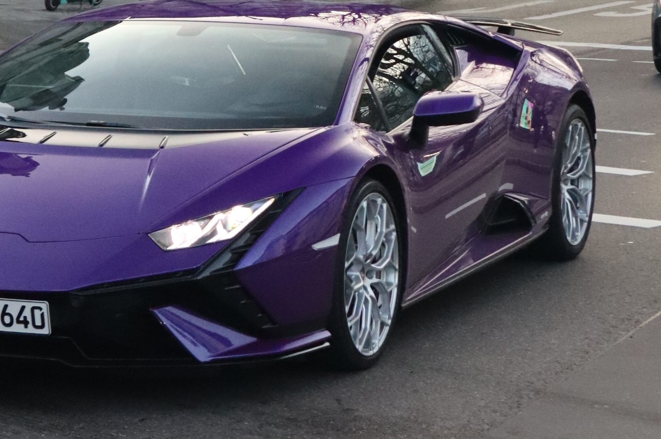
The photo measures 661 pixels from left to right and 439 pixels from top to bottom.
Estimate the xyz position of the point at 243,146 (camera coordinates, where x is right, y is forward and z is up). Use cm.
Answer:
(-28, 586, 24)

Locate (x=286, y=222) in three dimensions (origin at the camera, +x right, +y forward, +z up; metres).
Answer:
(-0.14, 5.58, -0.01)

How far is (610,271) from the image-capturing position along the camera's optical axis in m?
7.92

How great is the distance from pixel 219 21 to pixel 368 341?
4.83 ft

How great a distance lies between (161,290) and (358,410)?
75cm

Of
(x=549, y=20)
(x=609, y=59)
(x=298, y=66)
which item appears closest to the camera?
(x=298, y=66)

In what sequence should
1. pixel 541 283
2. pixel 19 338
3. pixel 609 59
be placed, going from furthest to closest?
pixel 609 59 → pixel 541 283 → pixel 19 338

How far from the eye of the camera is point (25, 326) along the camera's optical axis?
17.4 ft

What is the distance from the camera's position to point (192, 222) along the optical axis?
546 cm

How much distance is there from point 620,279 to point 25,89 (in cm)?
273

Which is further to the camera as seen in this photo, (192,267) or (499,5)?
(499,5)

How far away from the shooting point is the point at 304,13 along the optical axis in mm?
6972

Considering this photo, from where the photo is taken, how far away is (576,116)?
820 centimetres

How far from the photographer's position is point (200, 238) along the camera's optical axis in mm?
5426

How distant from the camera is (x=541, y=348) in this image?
21.3 ft

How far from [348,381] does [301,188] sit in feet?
2.25

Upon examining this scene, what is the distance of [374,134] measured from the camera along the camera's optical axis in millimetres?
6286

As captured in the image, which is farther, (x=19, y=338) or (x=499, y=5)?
(x=499, y=5)

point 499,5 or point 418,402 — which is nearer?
point 418,402

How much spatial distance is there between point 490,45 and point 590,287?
1130 mm

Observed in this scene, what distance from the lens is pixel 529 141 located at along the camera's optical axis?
24.9 ft

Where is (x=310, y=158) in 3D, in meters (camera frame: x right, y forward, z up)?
(-0.06, 5.86, 0.20)

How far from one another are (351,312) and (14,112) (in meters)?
1.44
